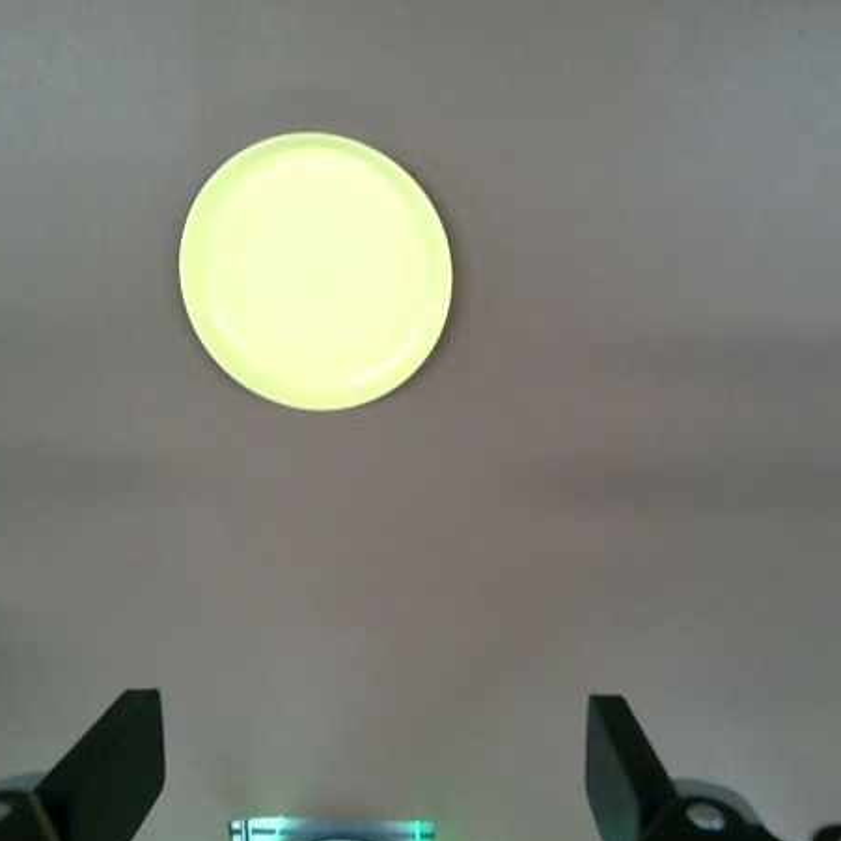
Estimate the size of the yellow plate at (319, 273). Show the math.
Physical size ~ 18.7 cm
Edge pixels: (252, 145), (379, 398)
Size in pixels = sqrt((379 - 252)**2 + (398 - 145)**2) = 283 px
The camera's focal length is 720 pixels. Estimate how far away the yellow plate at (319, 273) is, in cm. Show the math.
Distance = focal length * physical size / size in pixels = 720 * 18.7 / 283 = 47.6 cm
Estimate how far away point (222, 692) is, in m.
0.631
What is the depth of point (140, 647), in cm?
61.4
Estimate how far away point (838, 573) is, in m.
0.593
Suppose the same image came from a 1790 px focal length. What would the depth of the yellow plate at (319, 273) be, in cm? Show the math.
Distance = focal length * physical size / size in pixels = 1790 * 18.7 / 283 = 118.3 cm
